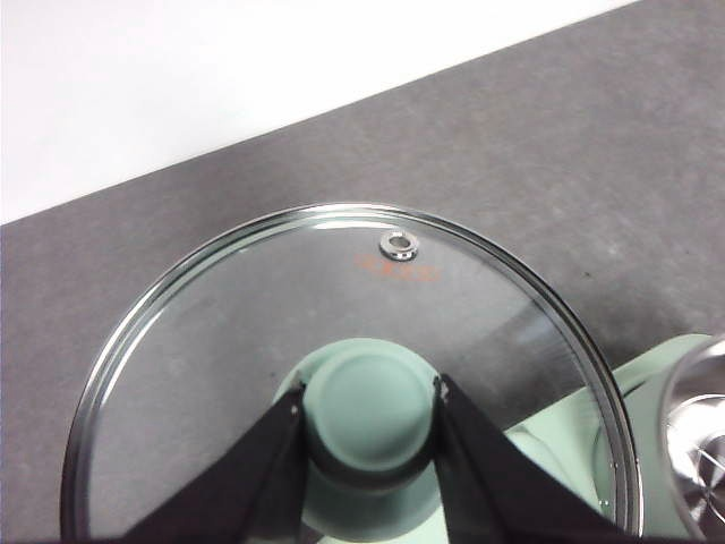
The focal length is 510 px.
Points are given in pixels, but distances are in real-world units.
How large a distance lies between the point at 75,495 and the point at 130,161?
417 mm

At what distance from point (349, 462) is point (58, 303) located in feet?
1.42

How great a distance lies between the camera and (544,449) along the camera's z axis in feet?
1.07

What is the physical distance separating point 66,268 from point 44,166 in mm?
90

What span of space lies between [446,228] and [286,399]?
0.304 ft

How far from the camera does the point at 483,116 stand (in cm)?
56.7

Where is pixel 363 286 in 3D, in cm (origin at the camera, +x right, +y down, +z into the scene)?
(-0.3, 0.5, 18.3)

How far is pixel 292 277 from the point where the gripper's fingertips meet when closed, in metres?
0.07

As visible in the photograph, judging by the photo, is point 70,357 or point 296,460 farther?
point 70,357

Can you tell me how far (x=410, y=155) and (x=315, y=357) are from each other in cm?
44.6

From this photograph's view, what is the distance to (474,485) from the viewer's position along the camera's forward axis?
0.08 metres

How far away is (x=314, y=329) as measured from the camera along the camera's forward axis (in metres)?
0.18

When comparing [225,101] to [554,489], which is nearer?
[554,489]

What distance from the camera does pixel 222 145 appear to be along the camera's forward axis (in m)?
0.53

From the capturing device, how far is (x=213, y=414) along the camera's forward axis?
0.589 ft

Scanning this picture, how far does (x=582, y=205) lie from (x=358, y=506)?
1.553 feet

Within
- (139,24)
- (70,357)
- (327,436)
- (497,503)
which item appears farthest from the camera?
(70,357)

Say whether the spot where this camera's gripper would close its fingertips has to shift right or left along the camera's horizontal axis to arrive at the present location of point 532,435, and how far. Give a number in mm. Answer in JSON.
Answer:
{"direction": "right", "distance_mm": 106}

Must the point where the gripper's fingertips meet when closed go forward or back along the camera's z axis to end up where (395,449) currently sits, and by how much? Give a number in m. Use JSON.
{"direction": "back", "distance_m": 0.024}

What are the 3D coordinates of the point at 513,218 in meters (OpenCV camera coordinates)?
(0.140, -0.053, 0.504)

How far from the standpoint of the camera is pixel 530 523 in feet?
0.22

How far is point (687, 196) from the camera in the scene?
523mm

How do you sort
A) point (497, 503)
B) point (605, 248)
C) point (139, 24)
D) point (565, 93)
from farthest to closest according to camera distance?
point (565, 93), point (605, 248), point (139, 24), point (497, 503)

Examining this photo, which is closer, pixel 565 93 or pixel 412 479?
pixel 412 479

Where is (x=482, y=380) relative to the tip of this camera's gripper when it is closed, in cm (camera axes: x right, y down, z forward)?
(8.5, 5.4, 27.4)

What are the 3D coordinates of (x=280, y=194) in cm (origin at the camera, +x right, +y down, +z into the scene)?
(-8.9, -7.7, 50.6)

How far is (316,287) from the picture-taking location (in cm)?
18.1
